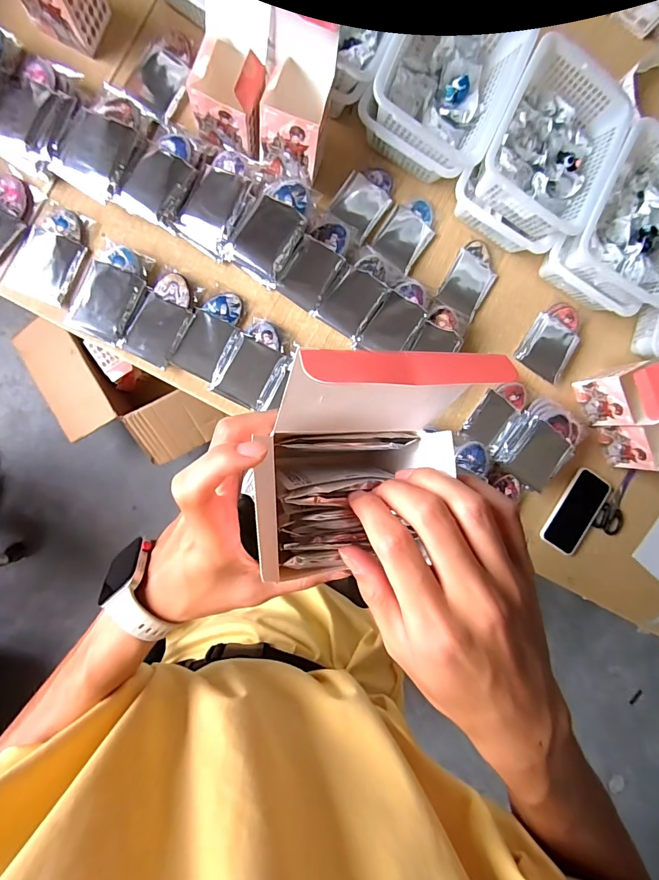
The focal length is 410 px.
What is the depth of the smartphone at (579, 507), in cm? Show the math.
Edge pixels: (599, 476), (554, 548)
Physical size across the view: about 17.4 cm
Apparent size = sqrt((599 - 554)^2 + (548 - 476)^2) = 85 px
Depth = focal length * physical size / apparent size = 410 * 17.4 / 85 = 83.9 cm
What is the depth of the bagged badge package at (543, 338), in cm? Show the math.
Edge pixels: (573, 308), (532, 372)
Physical size across the view: about 14.8 cm
Apparent size = sqrt((573 - 532)^2 + (372 - 308)^2) = 76 px
Depth = focal length * physical size / apparent size = 410 * 14.8 / 76 = 79.8 cm
